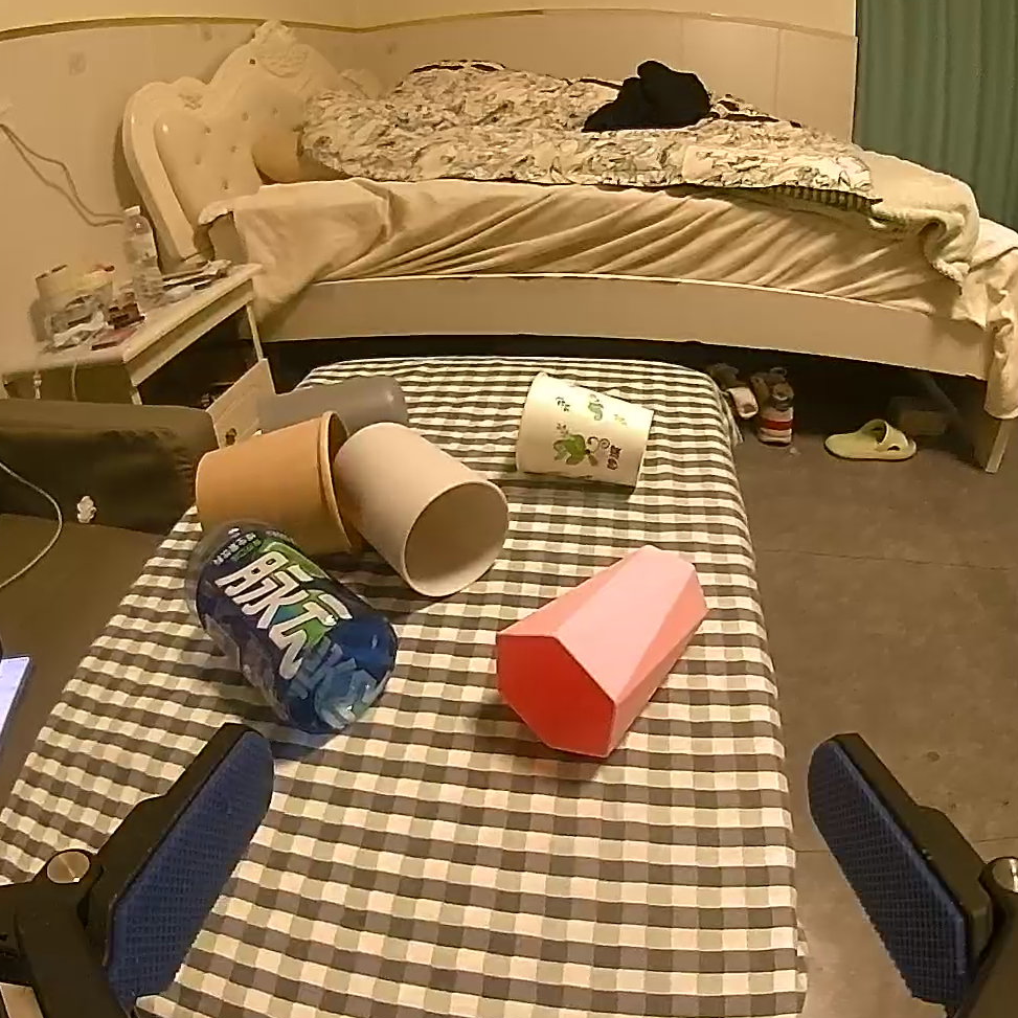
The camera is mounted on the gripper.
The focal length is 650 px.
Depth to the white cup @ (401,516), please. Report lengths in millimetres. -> Approximately 322 mm
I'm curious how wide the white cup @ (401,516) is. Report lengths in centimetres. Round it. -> Approximately 6 cm
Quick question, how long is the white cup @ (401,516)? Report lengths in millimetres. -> Approximately 111 mm
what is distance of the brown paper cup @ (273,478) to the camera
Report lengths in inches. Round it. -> Approximately 13 in
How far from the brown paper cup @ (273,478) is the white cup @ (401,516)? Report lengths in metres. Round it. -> Approximately 0.08 m
